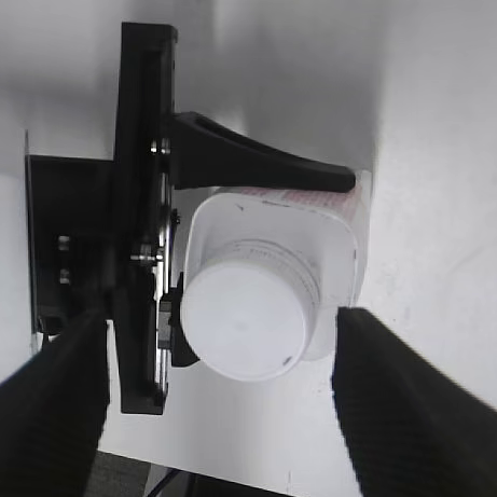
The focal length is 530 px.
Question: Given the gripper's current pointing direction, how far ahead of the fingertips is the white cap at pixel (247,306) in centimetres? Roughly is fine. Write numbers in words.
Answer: three centimetres

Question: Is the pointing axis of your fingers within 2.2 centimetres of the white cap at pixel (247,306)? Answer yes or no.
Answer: yes

